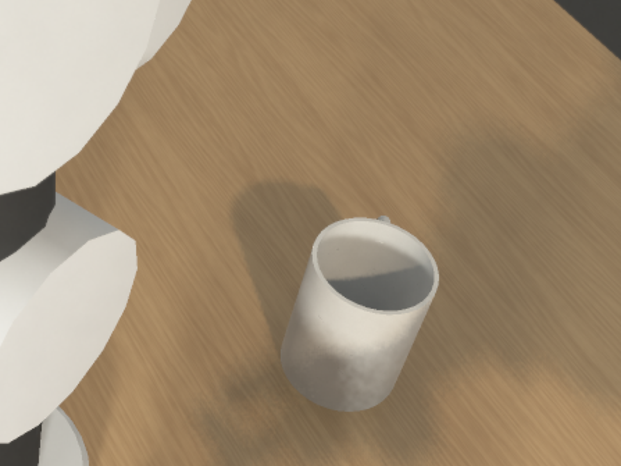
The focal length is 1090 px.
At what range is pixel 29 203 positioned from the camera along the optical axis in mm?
422

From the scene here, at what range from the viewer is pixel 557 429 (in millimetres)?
754

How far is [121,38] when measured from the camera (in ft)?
1.25

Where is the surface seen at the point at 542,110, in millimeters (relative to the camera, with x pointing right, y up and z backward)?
(219, 115, -1023)

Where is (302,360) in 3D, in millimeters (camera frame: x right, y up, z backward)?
(-5, -83, -711)

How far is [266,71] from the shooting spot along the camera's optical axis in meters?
0.97

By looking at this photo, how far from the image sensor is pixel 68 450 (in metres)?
0.62

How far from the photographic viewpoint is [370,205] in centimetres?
87.5

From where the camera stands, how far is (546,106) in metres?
1.03

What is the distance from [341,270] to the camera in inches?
29.24

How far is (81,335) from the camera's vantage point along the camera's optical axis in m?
0.49
